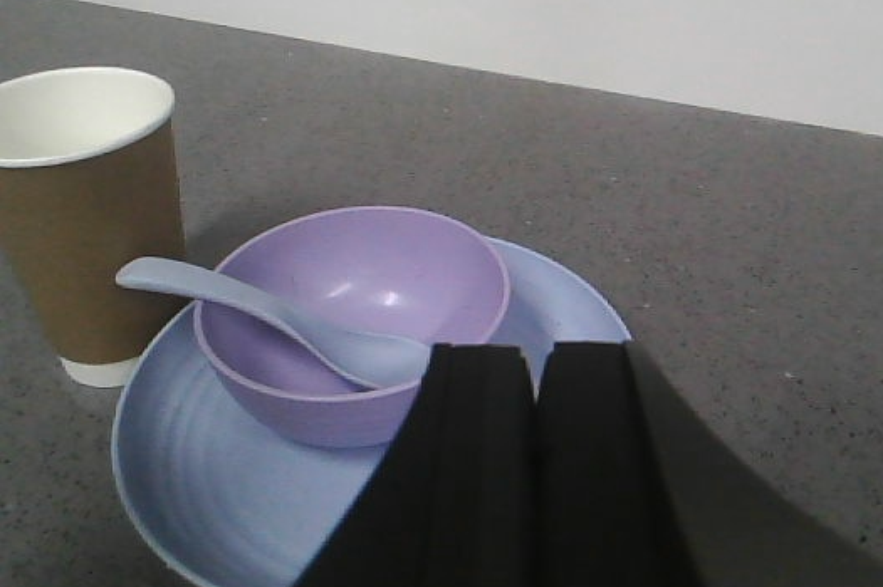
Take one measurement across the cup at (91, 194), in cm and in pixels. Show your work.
True span ~ 14.8 cm
Endpoints: (91, 67), (91, 384)
Span in pixels = 384 - 67 = 317 px
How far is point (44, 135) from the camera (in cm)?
38.7
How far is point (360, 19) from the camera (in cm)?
75.0
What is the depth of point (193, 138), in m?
0.602
